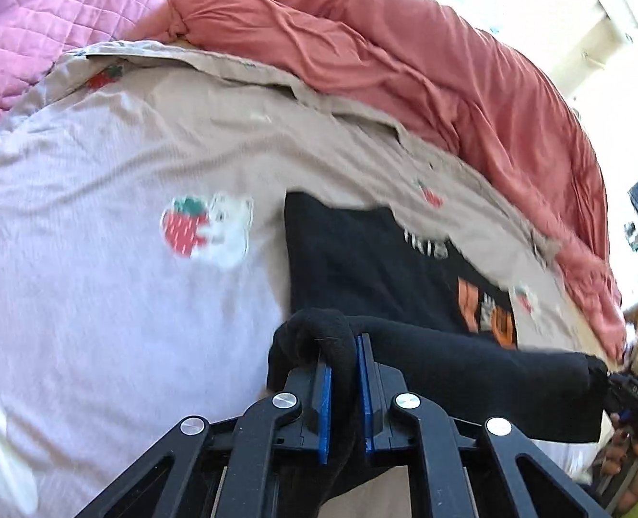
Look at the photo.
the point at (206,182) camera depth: 28.7 cm
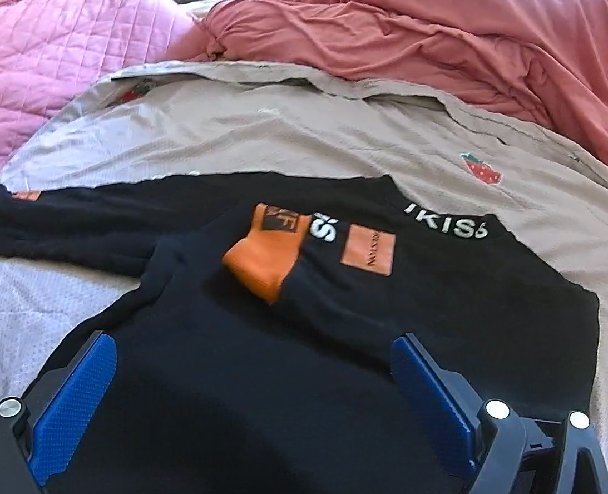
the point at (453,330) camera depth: 23.9 cm
